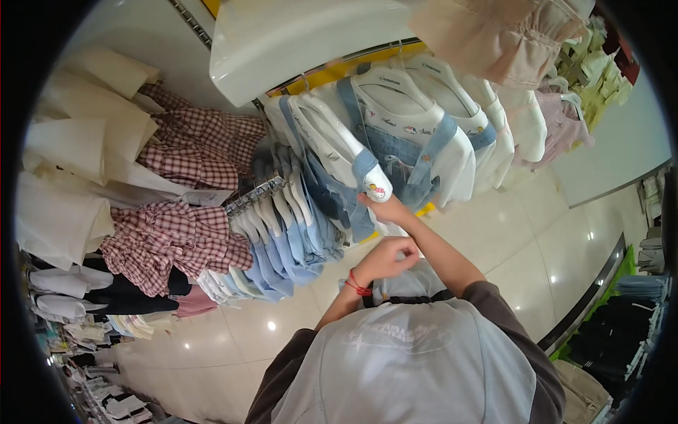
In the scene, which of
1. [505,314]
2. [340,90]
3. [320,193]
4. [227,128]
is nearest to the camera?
[505,314]

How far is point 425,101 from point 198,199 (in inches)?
17.24

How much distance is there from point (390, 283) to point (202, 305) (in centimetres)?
123.8

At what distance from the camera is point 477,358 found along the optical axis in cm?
16.2

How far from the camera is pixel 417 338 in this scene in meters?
0.242

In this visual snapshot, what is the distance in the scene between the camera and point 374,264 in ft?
1.258

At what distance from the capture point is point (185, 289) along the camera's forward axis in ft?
2.323

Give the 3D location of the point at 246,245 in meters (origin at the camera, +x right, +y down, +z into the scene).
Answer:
(-0.198, 0.046, 0.396)

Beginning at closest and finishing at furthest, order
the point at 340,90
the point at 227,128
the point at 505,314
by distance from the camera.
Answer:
the point at 505,314 < the point at 340,90 < the point at 227,128

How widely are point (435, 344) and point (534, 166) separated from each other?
3.278ft

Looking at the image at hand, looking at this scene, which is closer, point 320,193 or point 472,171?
point 472,171

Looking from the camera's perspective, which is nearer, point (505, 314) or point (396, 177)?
point (505, 314)

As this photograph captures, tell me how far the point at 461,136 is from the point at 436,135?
45mm

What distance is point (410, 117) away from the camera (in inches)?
13.72

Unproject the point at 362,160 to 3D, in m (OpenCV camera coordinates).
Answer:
(0.024, -0.092, 0.322)

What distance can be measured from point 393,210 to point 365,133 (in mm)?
179

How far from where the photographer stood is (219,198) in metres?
0.405

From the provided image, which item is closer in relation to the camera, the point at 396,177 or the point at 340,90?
the point at 340,90

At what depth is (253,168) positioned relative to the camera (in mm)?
623

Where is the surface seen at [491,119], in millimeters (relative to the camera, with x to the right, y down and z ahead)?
(283, -199, 320)

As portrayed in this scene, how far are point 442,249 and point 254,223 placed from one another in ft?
1.441

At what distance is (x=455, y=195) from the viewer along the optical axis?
45.8cm

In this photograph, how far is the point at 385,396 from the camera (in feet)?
0.533
